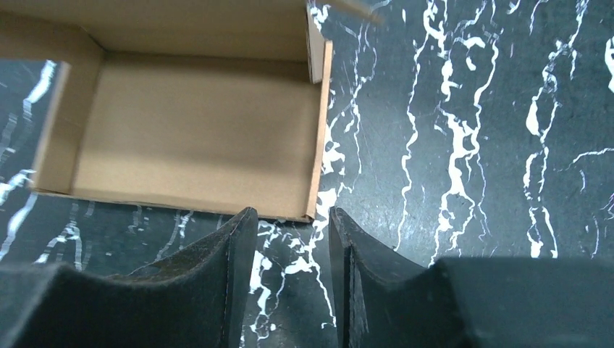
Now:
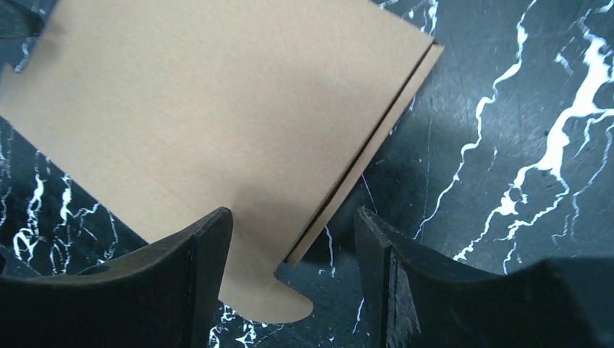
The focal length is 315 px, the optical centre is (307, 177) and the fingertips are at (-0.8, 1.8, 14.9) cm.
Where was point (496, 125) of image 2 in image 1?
[417, 172]
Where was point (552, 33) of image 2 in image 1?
[427, 114]
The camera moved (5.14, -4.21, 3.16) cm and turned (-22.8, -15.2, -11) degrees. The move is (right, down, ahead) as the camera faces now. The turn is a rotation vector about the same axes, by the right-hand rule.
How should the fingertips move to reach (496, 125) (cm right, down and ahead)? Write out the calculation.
Same point in image 1: (417, 172)
Lens distortion: small
With the camera's turn undone = (417, 172) rotated by (22.8, 15.2, 11) degrees = (551, 65)
Disparity in y = 65 - 125 = -60 px
Pixels from centre = 65 - 177 = -112 px
Depth = (focal length · move down - pixels from centre · move ahead) / disparity = (315 · (-4.21) - (-112) · 3.16) / (-60) = (-1326.15 - (-353.92)) / (-60) = -972.23 / (-60) = 16.2 cm
Right of the camera = (x - centre x) · depth / focal length = (496 - 307) · 16.2 / 315 = 9.7 cm
Down from the camera = (y - centre y) · depth / focal length = (125 - 177) · 16.2 / 315 = -2.7 cm
From the fingertips = (right, down, depth) - fingertips = (9.7, -2.7, 16.2) - (-0.8, 1.8, 14.9) = (10.5, -4.5, 1.3) cm
Between the fingers? no
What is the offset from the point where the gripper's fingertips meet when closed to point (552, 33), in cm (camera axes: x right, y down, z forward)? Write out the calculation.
Same point in image 1: (427, 114)
Lens distortion: small
With the camera's turn undone = (427, 114) rotated by (22.8, 15.2, 11) degrees = (602, -17)
Disparity in x = 602 - 552 = 50 px
Pixels from centre = 602 - 307 = 295 px
Depth = (focal length · move right - pixels from centre · move ahead) / disparity = (315 · 5.14 - 295 · 3.16) / 50 = (1619.1 - 932.2) / 50 = 686.9 / 50 = 13.7 cm
Right of the camera ≈ 10.8 cm
Down from the camera ≈ -6.4 cm
From the fingertips = (right, down, depth) - fingertips = (10.8, -6.4, 13.7) - (-0.8, 1.8, 14.9) = (11.6, -8.2, -1.2) cm
Between the fingers? no
